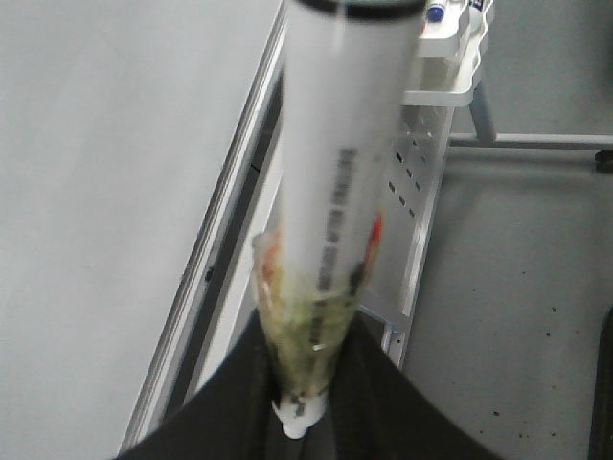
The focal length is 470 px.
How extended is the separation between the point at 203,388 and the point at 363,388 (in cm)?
2.7

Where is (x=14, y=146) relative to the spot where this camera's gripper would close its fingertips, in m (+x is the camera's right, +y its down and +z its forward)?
(-0.111, -0.058, 0.066)

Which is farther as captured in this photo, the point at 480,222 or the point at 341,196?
the point at 480,222

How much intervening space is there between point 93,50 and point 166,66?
41mm

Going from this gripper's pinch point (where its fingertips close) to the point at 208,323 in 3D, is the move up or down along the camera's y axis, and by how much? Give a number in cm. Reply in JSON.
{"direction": "down", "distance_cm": 3.7}

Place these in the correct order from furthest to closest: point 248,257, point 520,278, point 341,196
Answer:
point 520,278 → point 248,257 → point 341,196

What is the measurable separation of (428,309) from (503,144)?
0.394 m

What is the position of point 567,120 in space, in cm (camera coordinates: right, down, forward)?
(57.8, -20.2, 105.9)

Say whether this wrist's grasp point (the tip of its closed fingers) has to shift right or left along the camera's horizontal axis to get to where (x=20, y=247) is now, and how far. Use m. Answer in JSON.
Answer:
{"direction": "left", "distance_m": 0.112}

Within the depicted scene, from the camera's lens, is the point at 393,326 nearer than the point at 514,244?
Yes

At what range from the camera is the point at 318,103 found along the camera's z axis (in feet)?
0.179

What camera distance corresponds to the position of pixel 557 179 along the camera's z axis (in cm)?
100.5

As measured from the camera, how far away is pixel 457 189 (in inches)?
43.00

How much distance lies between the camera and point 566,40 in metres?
1.142

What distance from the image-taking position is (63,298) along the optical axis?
206 mm

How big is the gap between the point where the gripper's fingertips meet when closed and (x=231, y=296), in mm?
201

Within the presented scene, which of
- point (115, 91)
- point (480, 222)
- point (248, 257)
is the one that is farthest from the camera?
point (480, 222)

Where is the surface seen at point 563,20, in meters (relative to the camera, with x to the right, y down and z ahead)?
(0.626, -0.465, 1.164)

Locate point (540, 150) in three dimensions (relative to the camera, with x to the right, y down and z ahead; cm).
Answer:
(51.1, -13.2, 104.2)

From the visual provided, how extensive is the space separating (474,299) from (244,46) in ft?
2.764

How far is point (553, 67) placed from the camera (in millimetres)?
1128

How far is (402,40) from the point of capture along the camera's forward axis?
0.161ft

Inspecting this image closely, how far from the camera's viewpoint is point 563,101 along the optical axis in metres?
1.082

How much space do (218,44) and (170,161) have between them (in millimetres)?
76

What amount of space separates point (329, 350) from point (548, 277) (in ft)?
3.219

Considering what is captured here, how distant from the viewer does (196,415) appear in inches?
2.75

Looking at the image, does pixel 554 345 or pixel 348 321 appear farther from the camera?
pixel 554 345
